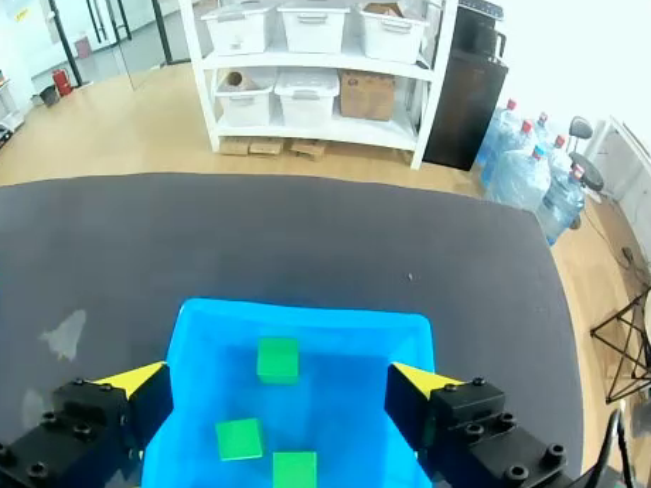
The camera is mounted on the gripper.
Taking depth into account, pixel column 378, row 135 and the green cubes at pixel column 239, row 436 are 146.8 centimeters apart.
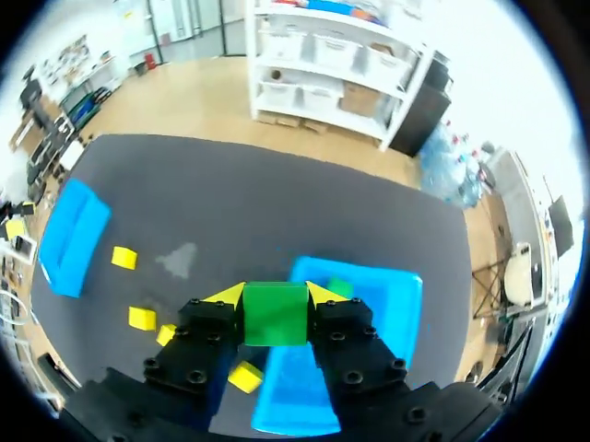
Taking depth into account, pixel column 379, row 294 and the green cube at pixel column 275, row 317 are 22.0 centimeters apart.
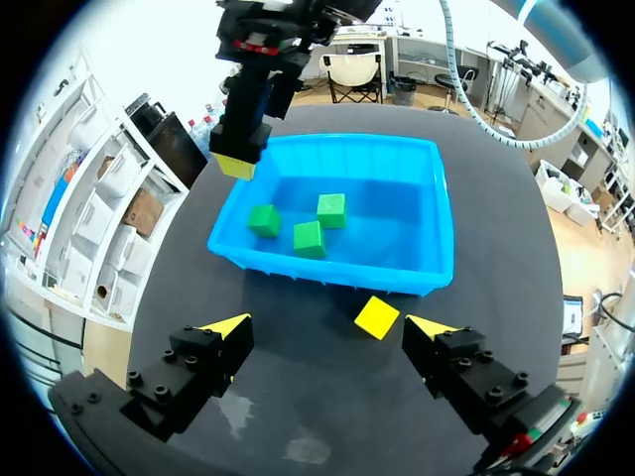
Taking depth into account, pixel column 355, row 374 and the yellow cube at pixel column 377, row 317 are 6.8 centimeters apart.
